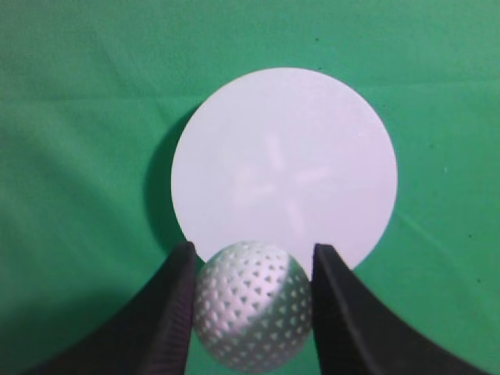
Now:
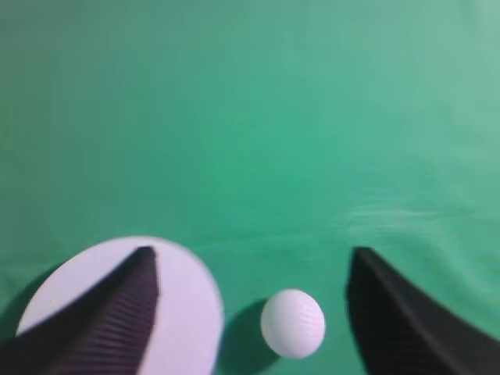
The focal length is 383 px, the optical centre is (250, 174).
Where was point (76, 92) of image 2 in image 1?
out of view
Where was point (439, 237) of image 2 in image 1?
out of view
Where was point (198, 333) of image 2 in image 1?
[363, 193]
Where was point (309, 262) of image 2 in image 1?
out of view
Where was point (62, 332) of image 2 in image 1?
on the gripper
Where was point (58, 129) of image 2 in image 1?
out of view
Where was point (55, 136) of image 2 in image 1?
out of view
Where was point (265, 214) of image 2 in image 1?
[466, 51]
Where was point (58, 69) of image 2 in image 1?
out of view
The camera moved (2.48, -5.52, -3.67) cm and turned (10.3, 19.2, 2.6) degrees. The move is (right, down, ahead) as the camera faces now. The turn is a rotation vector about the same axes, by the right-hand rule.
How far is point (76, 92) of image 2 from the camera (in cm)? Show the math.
Same point in image 1: out of view, so can't triangulate
Depth by eye ≈ 24.8 cm
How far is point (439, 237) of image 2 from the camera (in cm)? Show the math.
Same point in image 1: out of view, so can't triangulate
Depth by eye ≈ 29.2 cm
